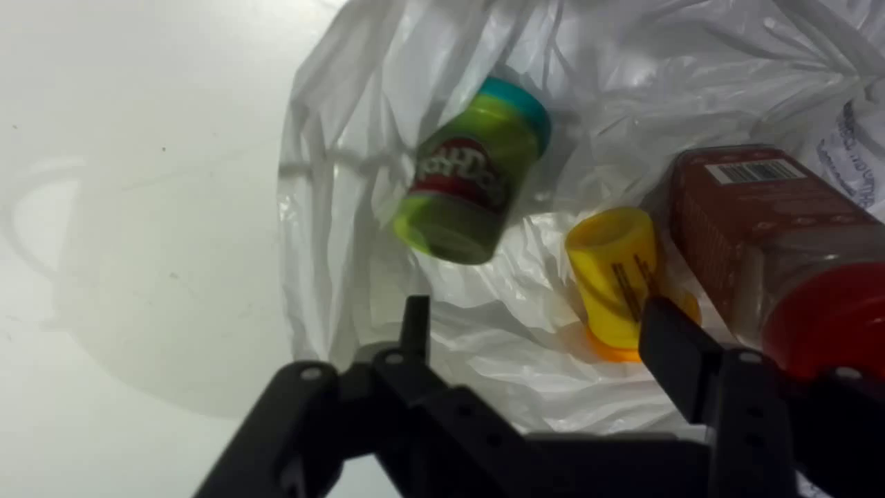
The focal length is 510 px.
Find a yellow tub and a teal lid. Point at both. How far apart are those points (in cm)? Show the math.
Yellow tub: at (616, 277), depth ≈ 20.8 cm
Teal lid: at (521, 102), depth ≈ 19.6 cm
Difference across the image ≈ 7.9 cm
Depth difference = 20.8 − 19.6 = 1.2 cm
Distance = √(difference across the image² + depth difference²) = √(7.9² + 1.2²) = 8.0 cm
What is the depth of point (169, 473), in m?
0.39
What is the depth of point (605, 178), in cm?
22.0
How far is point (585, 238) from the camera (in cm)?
22.0
